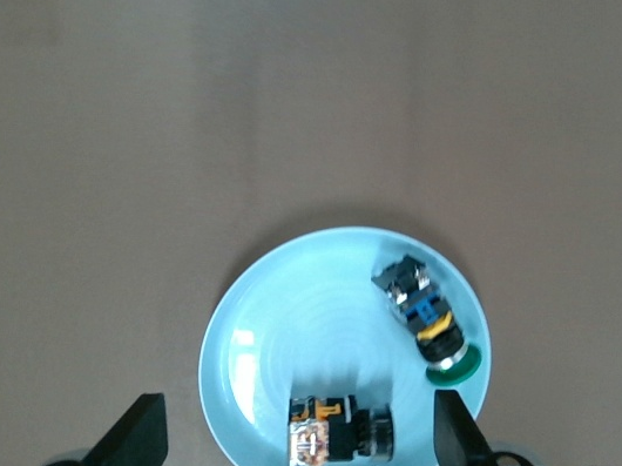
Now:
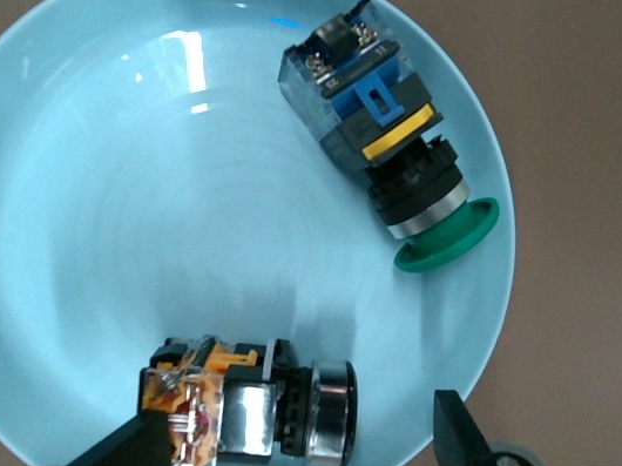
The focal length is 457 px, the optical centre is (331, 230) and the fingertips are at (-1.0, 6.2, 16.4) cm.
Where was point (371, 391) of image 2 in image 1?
[409, 434]
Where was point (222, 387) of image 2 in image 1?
[327, 428]
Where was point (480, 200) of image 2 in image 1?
[473, 347]
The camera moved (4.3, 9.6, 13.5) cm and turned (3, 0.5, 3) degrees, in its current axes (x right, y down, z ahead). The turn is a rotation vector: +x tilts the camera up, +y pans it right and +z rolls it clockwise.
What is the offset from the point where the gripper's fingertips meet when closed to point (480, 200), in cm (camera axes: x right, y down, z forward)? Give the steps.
Same point in image 1: (473, 347)
Lens distortion: small
With the camera's turn undone = (473, 347) rotated by (-3, -0.5, -3) degrees = (477, 365)
Parallax in y = 365 - 200 = 165 px
Pixels from centre = 365 - 230 = 135 px
Depth = (focal length · move down - pixels from centre · move ahead) / parallax = (457 · 9.6 - 135 · 13.5) / 165 = (4387.2 - 1822.5) / 165 = 2564.7 / 165 = 15.5 cm
Right of the camera = (x - centre x) · depth / focal length = (480 - 331) · 15.5 / 457 = 5.1 cm
Down from the camera = (y - centre y) · depth / focal length = (200 - 230) · 15.5 / 457 = -1.0 cm
Offset = (right, down, depth) - fingertips = (5.1, -1.0, 15.5) - (-1.0, 6.2, 16.4) = (6.1, -7.2, -0.9) cm
Is that point where the fingertips would close? no
